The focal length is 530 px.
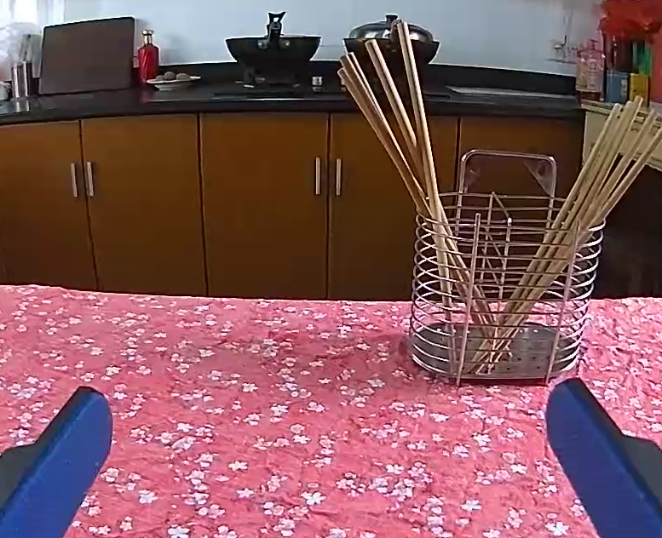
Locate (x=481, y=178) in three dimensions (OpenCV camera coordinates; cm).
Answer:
(45.6, -27.1, 152.9)

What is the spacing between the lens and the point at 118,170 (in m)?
1.493

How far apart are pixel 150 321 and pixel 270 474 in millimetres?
233

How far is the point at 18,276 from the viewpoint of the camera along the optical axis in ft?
5.324

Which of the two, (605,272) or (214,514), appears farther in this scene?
(605,272)

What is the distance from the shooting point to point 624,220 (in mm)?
1451

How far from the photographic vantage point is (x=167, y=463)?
0.308 meters

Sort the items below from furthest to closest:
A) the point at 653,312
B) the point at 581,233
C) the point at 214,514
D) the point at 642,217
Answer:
the point at 642,217 → the point at 653,312 → the point at 581,233 → the point at 214,514

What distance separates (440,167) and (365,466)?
1.303 meters

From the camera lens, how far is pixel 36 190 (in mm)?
1506

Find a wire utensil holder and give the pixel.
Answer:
[505,294]

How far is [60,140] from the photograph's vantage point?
144.8cm

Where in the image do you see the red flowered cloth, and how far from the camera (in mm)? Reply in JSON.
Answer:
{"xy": [299, 502], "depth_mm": 286}

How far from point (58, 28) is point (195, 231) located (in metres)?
1.125

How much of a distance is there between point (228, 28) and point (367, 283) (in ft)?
3.664

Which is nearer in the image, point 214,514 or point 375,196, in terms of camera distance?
point 214,514

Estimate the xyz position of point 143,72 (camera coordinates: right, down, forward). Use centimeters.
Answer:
(-72.0, -74.3, 182.4)

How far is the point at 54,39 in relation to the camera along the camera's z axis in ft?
5.859

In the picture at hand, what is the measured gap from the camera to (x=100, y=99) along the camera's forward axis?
1622mm
